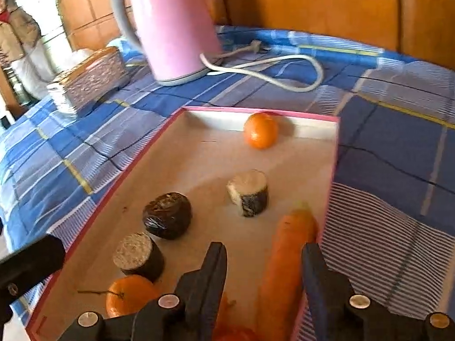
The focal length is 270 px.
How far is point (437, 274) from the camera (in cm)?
16.6
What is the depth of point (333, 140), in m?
0.280
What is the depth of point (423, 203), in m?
0.217
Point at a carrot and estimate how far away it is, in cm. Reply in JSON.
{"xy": [280, 288], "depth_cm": 15.9}
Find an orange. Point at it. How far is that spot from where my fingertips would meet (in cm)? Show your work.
Where the fingertips would meet: at (265, 251), depth ≈ 12.9 cm
Orange: at (260, 129), depth ≈ 27.4 cm
Ahead = object depth − fingertip depth = 27.4 − 12.9 = 14.5 cm
Right of the fingertips ≈ -0.3 cm
Down from the fingertips ≈ -8.3 cm
Total distance = √(ahead² + right² + down²) = √(14.5² + (-0.3)² + (-8.3)²) = 16.7 cm
